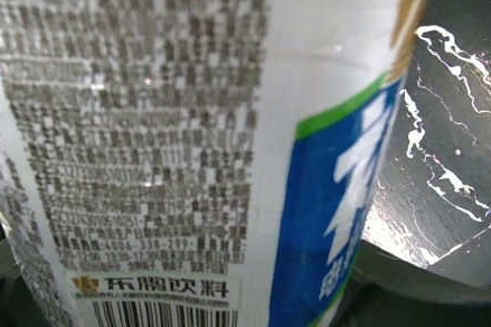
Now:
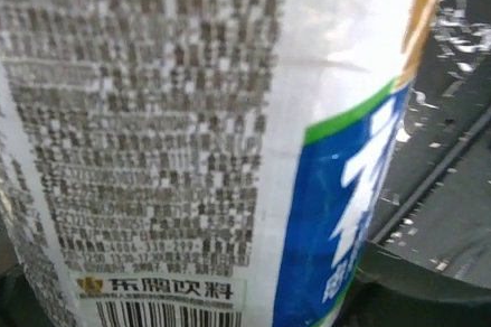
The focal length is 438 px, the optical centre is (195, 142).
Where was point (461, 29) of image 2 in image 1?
out of view
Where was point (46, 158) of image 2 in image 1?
moved
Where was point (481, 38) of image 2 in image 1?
out of view
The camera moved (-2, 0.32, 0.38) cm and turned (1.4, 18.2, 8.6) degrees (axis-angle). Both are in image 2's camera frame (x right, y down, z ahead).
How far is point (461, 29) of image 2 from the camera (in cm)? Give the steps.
Match in image 1: out of view, so can't triangulate
Depth ≈ 37.0 cm
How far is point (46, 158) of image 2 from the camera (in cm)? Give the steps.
Match in image 1: it moved, so can't triangulate
Depth ≈ 6.3 cm
